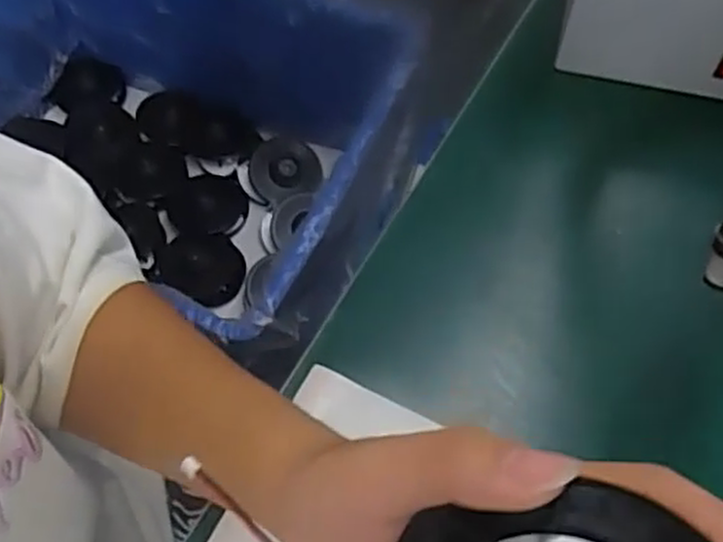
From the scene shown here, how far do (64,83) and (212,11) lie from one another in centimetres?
28.4

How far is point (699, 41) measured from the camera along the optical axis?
55.4 centimetres

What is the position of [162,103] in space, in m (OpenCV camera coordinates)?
(-0.274, -0.223, 1.066)

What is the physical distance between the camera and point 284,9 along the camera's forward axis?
88.0cm

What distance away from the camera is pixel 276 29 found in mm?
910

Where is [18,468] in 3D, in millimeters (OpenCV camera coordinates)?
(-140, 81, 301)

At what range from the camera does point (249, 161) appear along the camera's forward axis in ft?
3.349

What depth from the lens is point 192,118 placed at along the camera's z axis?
1.050m

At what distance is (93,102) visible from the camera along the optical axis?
107.5 cm

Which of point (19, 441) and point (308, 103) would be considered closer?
point (19, 441)

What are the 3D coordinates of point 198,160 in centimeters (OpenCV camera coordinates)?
(-21.8, -14.1, 102.2)

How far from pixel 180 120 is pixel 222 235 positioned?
0.601 feet

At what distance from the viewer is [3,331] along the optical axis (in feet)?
1.061

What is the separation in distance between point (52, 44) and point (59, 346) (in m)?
0.827

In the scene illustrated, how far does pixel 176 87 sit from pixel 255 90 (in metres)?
0.128

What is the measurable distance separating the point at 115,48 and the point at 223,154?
0.211 metres

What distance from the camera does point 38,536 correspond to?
31.6cm

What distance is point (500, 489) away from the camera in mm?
189

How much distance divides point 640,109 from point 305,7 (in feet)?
1.369
